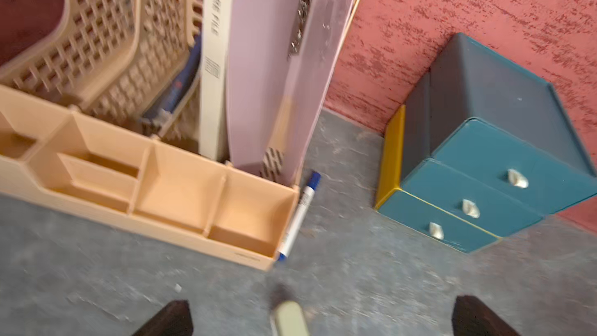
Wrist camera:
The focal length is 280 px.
Relative to the gripper, the white marker near <307, 192> is on the left.
Relative to the gripper, the drawer near <436, 183> is on the right.
The remaining forward travel before the fingers are even with the drawer near <436, 183> is 26 centimetres.
For the fingertips to be even with the white marker near <307, 192>, the arm must advance 29 centimetres.
